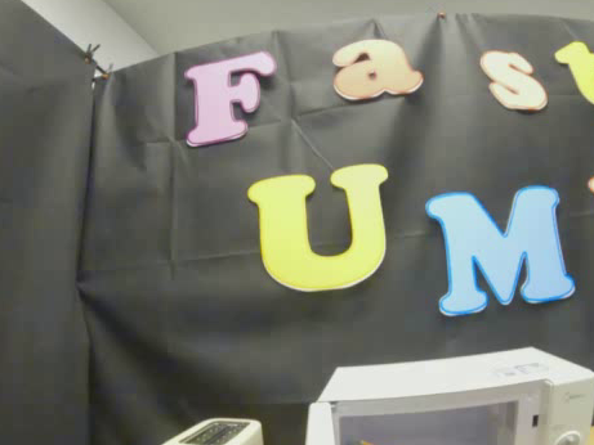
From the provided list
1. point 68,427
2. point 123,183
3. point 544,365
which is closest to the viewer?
point 544,365

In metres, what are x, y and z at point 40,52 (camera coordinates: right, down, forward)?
(-0.776, -0.650, 1.023)

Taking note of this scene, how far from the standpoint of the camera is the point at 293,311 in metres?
0.946

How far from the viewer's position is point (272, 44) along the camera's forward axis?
4.219 feet

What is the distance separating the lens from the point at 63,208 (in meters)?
1.018

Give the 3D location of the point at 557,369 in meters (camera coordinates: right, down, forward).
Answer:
(0.429, 0.246, 0.527)

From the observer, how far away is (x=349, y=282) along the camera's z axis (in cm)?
95.1

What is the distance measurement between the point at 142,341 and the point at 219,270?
293mm

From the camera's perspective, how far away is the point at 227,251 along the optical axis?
101.4 cm

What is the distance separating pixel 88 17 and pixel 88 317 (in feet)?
7.275

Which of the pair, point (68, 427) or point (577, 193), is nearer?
point (68, 427)

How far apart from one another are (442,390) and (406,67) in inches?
40.36

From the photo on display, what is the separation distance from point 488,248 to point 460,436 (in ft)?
1.633

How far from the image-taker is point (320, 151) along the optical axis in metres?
1.092

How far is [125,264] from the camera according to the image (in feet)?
3.345

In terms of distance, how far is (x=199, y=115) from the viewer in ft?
3.990

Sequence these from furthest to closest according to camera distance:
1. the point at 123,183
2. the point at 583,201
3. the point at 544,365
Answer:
the point at 123,183 > the point at 583,201 > the point at 544,365

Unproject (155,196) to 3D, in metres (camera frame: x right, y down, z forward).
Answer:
(-0.389, -0.089, 1.092)

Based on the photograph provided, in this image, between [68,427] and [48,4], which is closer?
[68,427]

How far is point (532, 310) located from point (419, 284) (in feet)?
0.995

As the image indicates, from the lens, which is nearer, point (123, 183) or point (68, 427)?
point (68, 427)

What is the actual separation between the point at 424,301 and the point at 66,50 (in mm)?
1417

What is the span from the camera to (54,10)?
1.744 meters
